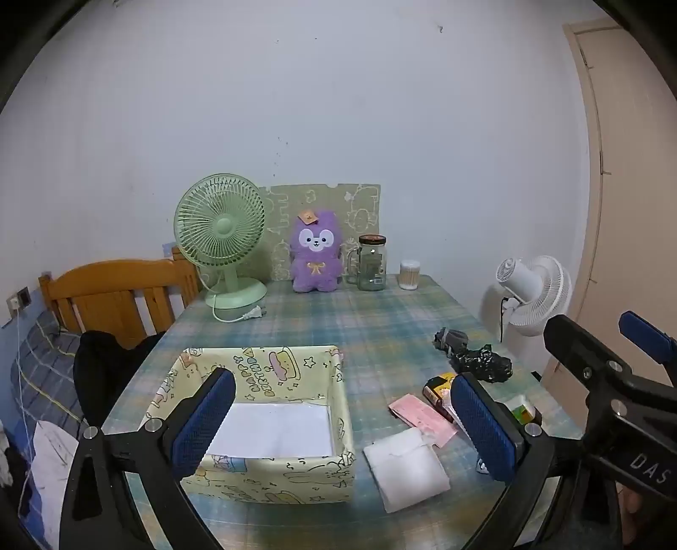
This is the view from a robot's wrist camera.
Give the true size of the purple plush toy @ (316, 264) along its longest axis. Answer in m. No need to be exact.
0.18 m.
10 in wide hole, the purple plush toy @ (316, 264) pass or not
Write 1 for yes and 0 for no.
1
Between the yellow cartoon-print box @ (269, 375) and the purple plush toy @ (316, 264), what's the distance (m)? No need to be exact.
Close to 0.41 m.
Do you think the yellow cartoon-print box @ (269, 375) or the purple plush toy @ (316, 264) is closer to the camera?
That would be the yellow cartoon-print box.
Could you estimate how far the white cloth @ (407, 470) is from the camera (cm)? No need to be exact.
About 22 cm from the camera.
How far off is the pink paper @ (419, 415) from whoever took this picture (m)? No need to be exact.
About 0.30 m from the camera.
